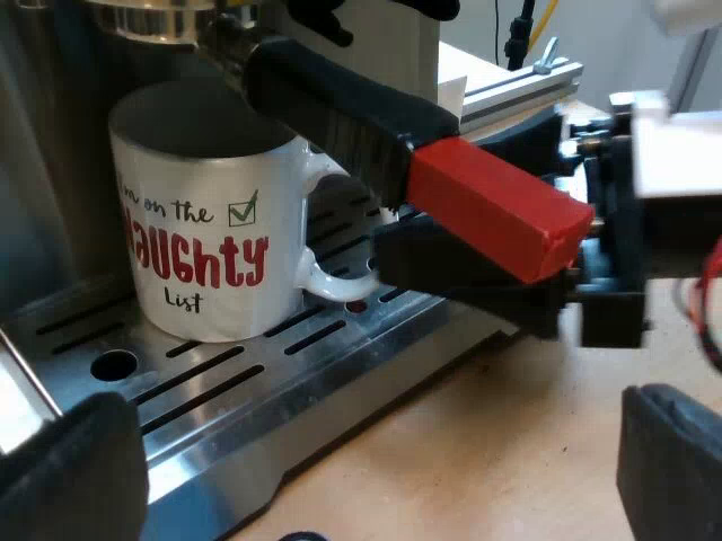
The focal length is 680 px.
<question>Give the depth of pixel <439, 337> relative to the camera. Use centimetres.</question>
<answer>The depth is 34.9 cm.</answer>
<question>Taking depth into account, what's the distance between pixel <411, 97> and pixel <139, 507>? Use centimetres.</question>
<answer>About 13.0 cm, straight-line.</answer>
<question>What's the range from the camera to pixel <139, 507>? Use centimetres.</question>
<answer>Depth: 11.7 cm.</answer>
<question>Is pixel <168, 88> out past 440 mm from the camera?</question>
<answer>no</answer>
